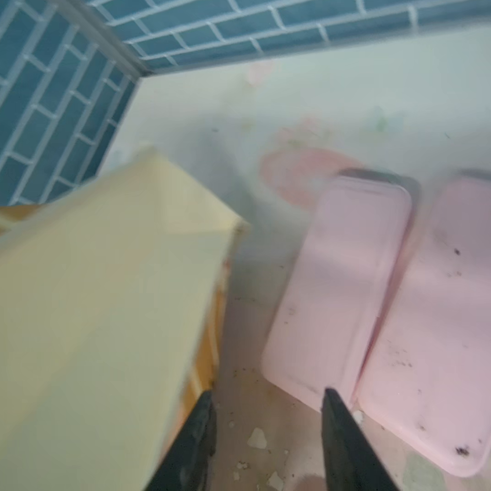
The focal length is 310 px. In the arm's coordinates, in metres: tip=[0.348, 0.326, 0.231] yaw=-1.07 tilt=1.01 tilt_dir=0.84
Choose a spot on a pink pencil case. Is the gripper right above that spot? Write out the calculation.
Pink pencil case: pixel (337, 287)
Spot straight below the gripper: (371, 396)
Error right in the image ~ -0.018 m
Error up in the image ~ 0.083 m
Image right, in the arm's axes = (cos(yaw), sin(yaw)) = (cos(-1.07), sin(-1.07)) = (0.480, -0.877)
Image up, in the arm's axes = (-sin(yaw), cos(yaw)) = (0.877, 0.480)
Move = error right * image right + error up * image up = -0.018 * (0.480, -0.877) + 0.083 * (0.877, 0.480) = (0.064, 0.056) m
New position = tip + move = (0.348, 0.326) + (0.064, 0.056) = (0.412, 0.382) m
Distance to move = sqrt(0.064**2 + 0.056**2) = 0.085 m
Lined up (within 0.02 m)? 0.085 >= 0.02, so no
